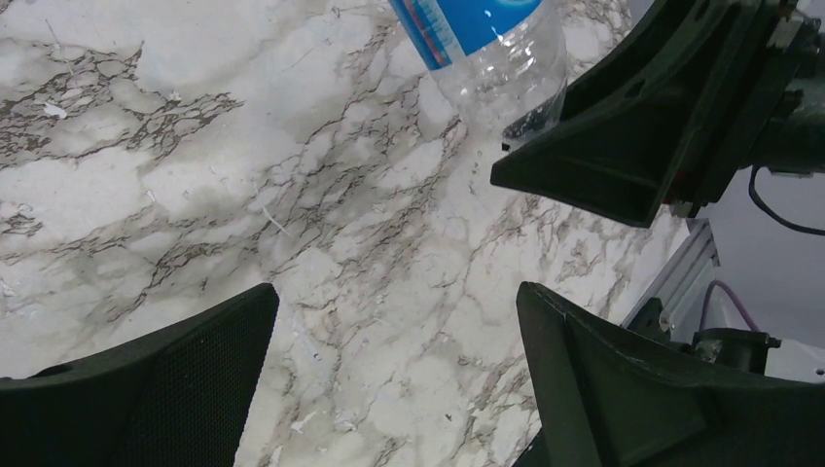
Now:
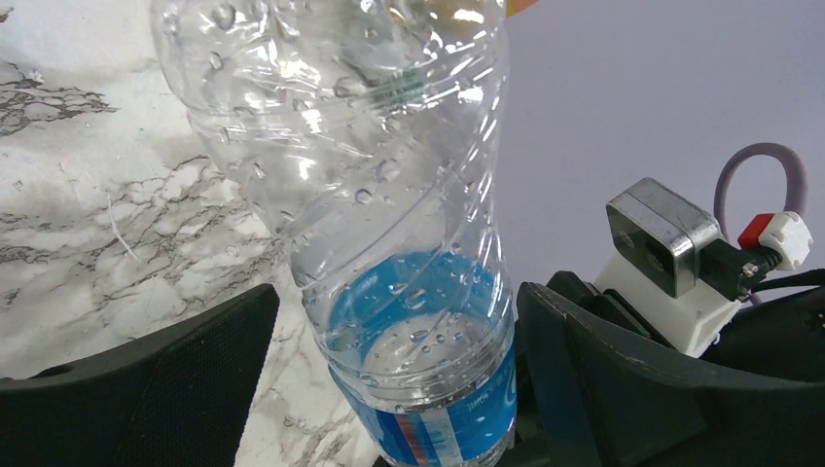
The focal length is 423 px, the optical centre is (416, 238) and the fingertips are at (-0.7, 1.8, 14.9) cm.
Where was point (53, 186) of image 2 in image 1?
[210, 188]
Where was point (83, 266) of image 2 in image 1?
[248, 250]
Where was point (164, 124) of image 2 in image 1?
[289, 101]
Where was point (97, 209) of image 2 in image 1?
[248, 199]
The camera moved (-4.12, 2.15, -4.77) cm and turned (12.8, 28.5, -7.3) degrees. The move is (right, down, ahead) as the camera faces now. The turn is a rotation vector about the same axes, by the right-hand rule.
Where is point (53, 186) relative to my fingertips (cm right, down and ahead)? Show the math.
Same point in image 1: (210, 188)
Lens distortion: small
Without the rotation = (210, 188) rotated by (-12.8, -28.5, 7.3) degrees = (-162, 226)
Parallax in x = -162 − 53 = -215 px
Pixels from centre = -162 − 416 = -578 px
Depth = (focal length × move right − pixels from centre × move ahead) / parallax = (423 × (-4.12) − (-578) × (-4.77)) / (-215) = (-1742.76 − 2757.06) / (-215) = -4499.82 / (-215) = 20.9 cm
Right of the camera ≈ -18.1 cm
Down from the camera ≈ -2.6 cm
From the fingertips = (right, down, depth) − fingertips = (-18.1, -2.6, 20.9) − (-0.7, 1.8, 14.9) = (-17.4, -4.4, 6.0) cm
Would closing now pinch that exact spot? no
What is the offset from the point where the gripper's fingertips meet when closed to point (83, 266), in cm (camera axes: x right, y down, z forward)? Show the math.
Same point in image 1: (248, 250)
Lens distortion: small
Without the rotation = (248, 250) rotated by (-12.8, -28.5, 7.3) degrees = (-113, 326)
Parallax in x = -113 − 83 = -196 px
Pixels from centre = -113 − 416 = -529 px
Depth = (focal length × move right − pixels from centre × move ahead) / parallax = (423 × (-4.12) − (-529) × (-4.77)) / (-196) = (-1742.76 − 2523.33) / (-196) = -4266.09 / (-196) = 21.8 cm
Right of the camera ≈ -17.4 cm
Down from the camera ≈ 1.4 cm
From the fingertips = (right, down, depth) − fingertips = (-17.4, 1.4, 21.8) − (-0.7, 1.8, 14.9) = (-16.7, -0.4, 6.9) cm
Would closing now pinch that exact spot? no
